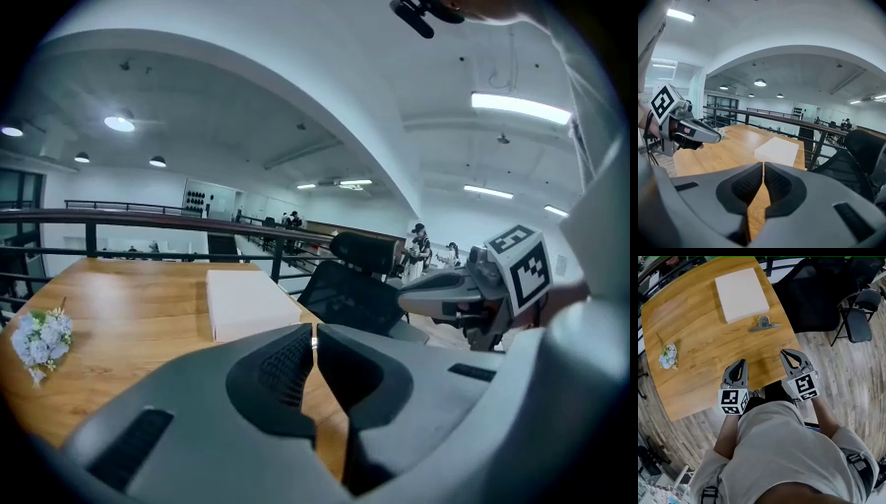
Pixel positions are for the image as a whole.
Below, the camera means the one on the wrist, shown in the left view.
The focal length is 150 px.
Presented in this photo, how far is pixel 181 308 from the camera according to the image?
34.3cm

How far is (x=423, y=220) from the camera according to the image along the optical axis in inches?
158.89

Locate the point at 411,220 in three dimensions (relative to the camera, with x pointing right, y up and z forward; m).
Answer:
(3.089, 1.011, 4.266)

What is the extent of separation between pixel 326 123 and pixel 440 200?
4.507 metres

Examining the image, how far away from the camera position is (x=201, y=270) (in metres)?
0.619

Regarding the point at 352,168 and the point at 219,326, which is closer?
the point at 219,326

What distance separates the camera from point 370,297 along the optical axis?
0.617 meters

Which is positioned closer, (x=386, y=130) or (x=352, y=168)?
(x=386, y=130)

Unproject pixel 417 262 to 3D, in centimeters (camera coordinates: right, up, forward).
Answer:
(196.9, -19.3, 252.2)

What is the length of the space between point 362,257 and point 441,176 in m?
4.475

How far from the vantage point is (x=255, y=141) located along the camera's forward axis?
12.427ft

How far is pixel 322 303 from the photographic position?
2.394ft

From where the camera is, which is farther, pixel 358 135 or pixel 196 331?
pixel 358 135

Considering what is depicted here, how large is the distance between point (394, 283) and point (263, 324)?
119.2 centimetres

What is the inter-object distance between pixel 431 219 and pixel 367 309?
488.1 cm

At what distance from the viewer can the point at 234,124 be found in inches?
114.57

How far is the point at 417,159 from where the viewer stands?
286.4 centimetres
